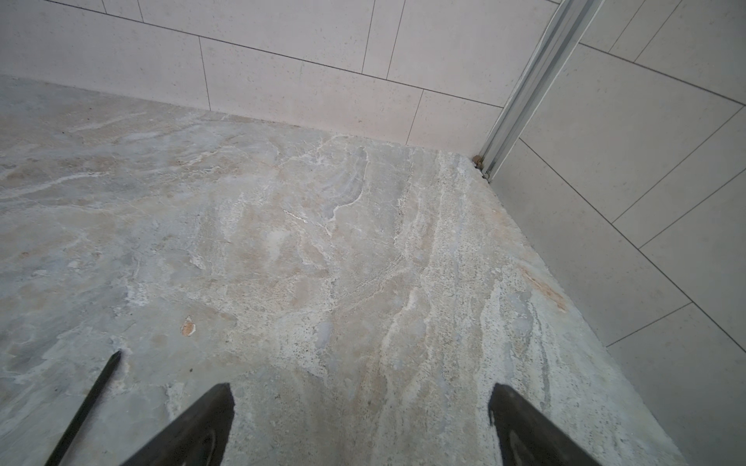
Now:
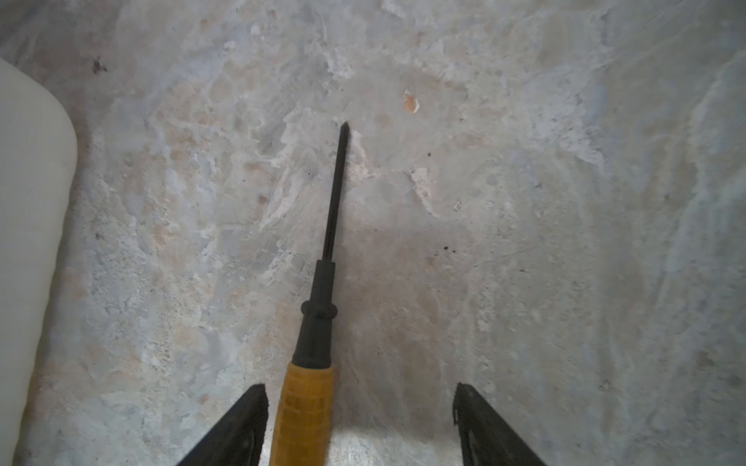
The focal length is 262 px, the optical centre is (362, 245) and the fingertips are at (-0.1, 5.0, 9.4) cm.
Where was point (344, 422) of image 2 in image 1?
out of view
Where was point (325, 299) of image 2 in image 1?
out of view
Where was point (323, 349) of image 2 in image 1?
out of view
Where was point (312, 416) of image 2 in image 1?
out of view
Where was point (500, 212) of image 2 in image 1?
[241, 423]
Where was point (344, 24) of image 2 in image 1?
[156, 268]
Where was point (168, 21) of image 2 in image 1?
out of view
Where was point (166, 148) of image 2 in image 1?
out of view
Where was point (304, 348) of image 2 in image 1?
out of view
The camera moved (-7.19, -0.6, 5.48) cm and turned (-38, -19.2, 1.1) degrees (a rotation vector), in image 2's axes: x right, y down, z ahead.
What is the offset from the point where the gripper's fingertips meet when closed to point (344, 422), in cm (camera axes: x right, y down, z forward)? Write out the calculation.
In image 1: out of view, so can't triangulate
Depth by eye ~ 11.7 cm
Right of the camera ~ -0.8 cm
Down from the camera ~ 7.4 cm
Offset = (right, down, depth) - fingertips = (-0.8, 7.4, 11.7) - (-0.1, 5.0, 9.4) = (-0.7, 2.4, 2.3) cm
Would closing now pinch that exact spot? no
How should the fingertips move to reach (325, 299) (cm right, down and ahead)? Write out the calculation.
In image 1: out of view, so can't triangulate
Depth by eye ~ 11.5 cm
Right of the camera ~ -1.6 cm
Down from the camera ~ 2.2 cm
Offset = (right, down, depth) - fingertips = (-1.6, 2.2, 11.5) - (-0.1, 5.0, 9.4) = (-1.5, -2.8, 2.1) cm
Would closing now pinch that exact spot? no
